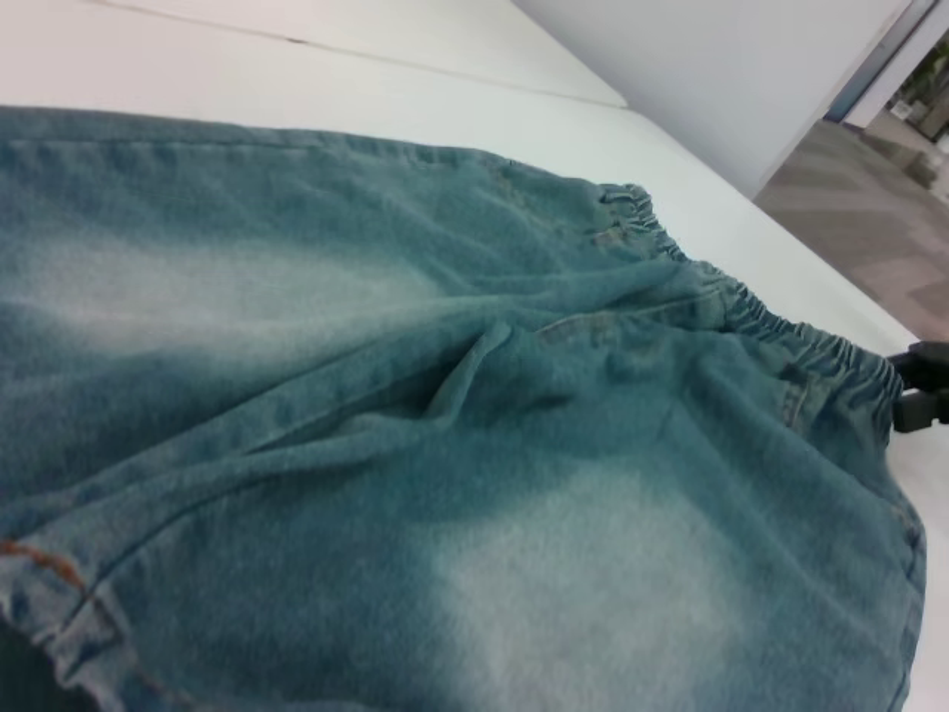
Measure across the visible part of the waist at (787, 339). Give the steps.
Physical span ≈ 19.9 cm
Opposite edges: (618, 221), (892, 412)
Apparent span = sqrt((892 - 618)^2 + (412 - 221)^2) = 334 px
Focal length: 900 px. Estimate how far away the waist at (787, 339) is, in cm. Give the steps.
Depth = focal length * physical span / apparent span = 900 * 19.9 / 334 = 53.6 cm
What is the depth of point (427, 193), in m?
0.472
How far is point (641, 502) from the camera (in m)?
0.356
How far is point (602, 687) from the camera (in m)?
0.267
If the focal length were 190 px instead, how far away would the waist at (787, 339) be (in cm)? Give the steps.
Depth = focal length * physical span / apparent span = 190 * 19.9 / 334 = 11.3 cm
